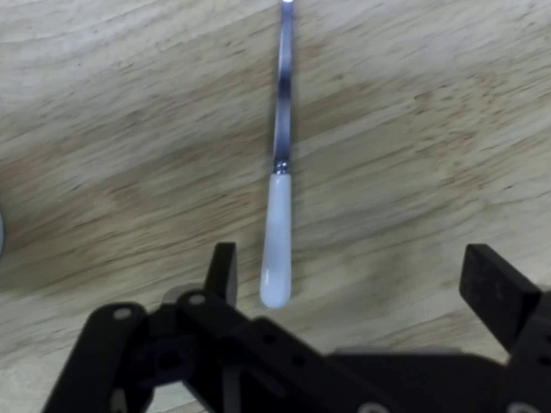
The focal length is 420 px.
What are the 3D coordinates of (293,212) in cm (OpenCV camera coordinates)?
(0.8, 0.3, 18.1)

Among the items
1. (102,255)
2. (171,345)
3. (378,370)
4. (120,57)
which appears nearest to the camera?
(378,370)

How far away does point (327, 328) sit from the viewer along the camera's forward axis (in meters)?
0.198

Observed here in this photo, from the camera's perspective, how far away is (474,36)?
16.3 cm

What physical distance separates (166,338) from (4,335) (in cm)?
12.9

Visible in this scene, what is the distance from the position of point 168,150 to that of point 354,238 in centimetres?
8.7

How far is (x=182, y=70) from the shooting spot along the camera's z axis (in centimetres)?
16.2

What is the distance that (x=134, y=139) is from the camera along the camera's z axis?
16.9cm

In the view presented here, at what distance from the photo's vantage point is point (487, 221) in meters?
0.185

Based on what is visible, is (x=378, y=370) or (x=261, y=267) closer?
(x=378, y=370)

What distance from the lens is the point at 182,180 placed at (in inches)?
6.89

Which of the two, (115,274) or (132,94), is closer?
(132,94)

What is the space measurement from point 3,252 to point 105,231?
46mm

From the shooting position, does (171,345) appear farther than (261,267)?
No

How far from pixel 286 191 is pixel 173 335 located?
0.080 m

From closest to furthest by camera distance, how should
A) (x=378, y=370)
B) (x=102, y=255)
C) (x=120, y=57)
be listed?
(x=378, y=370)
(x=120, y=57)
(x=102, y=255)

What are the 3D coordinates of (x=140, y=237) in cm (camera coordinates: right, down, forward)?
(-5.8, 1.4, 18.2)

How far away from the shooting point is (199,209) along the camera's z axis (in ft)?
0.586

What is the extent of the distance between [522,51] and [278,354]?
15.3 centimetres

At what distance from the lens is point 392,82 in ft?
0.547

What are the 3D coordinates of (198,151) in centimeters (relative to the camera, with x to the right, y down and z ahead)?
(-3.1, -2.3, 17.2)

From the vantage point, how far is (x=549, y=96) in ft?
0.559

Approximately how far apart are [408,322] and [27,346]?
17.8 centimetres
